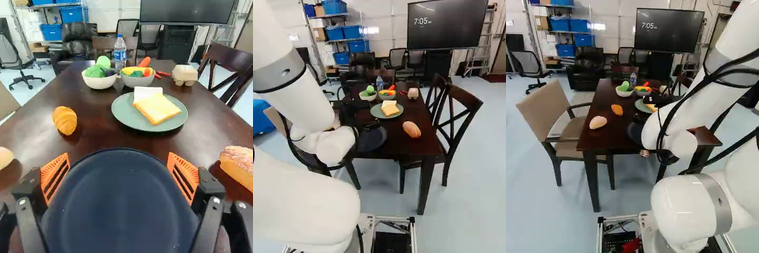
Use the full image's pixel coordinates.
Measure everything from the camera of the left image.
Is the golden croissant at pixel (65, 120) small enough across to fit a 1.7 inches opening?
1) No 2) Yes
1) No
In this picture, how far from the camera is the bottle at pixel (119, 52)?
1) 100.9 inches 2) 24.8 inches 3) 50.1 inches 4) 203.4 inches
2) 24.8 inches
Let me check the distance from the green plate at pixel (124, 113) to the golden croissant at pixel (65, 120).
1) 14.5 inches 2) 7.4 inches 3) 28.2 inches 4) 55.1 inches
2) 7.4 inches
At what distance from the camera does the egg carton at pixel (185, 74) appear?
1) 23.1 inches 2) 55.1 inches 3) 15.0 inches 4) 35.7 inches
1) 23.1 inches
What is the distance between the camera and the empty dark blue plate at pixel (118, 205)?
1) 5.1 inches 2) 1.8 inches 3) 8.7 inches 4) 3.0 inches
3) 8.7 inches
